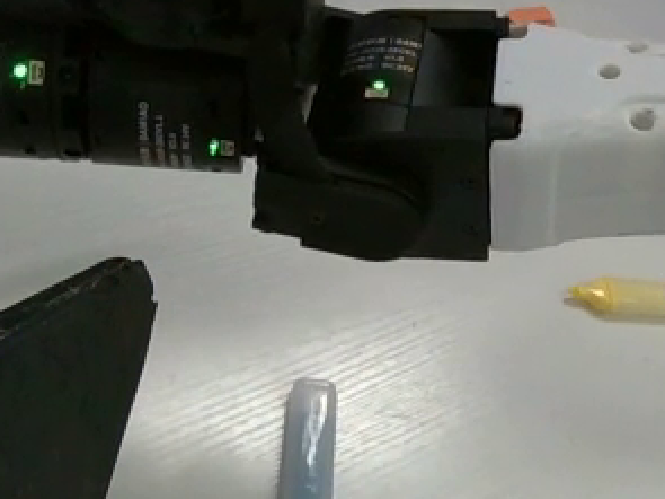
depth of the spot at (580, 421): 0.49 meters.
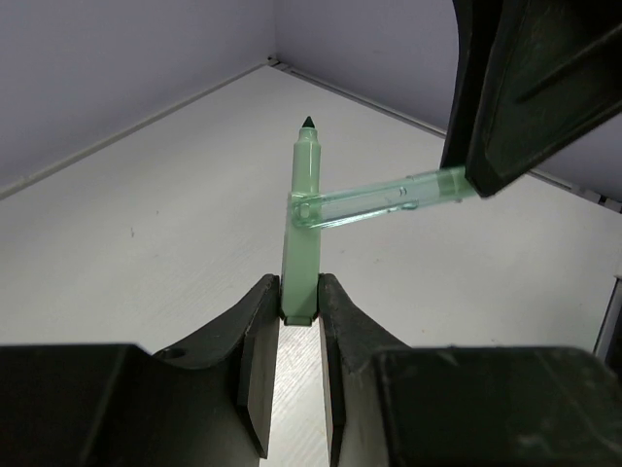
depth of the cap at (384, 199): 0.14 meters.
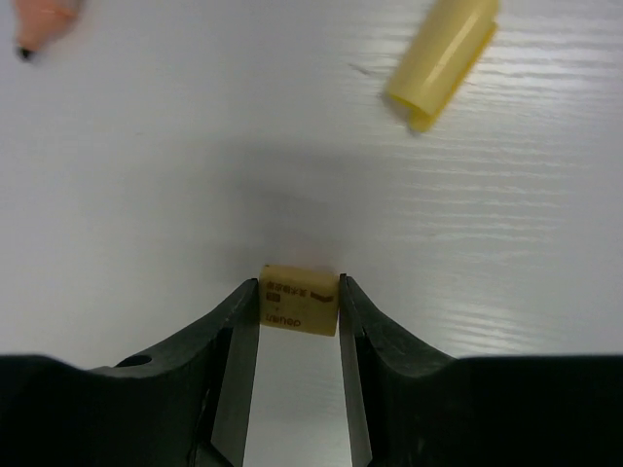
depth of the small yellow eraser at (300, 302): 0.14 meters.
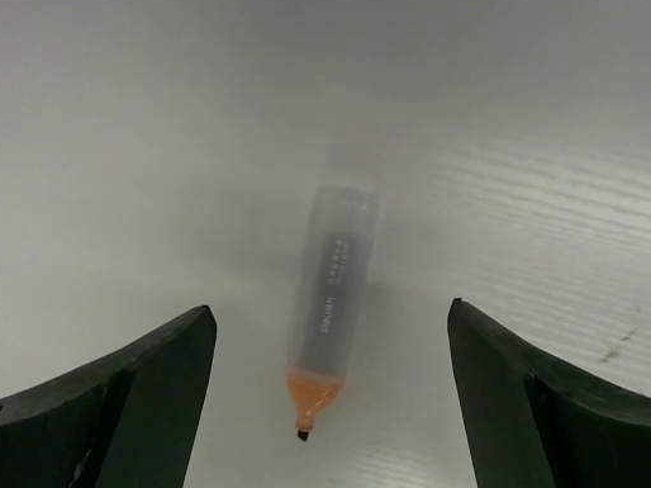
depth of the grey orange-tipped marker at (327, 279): 0.21 meters.
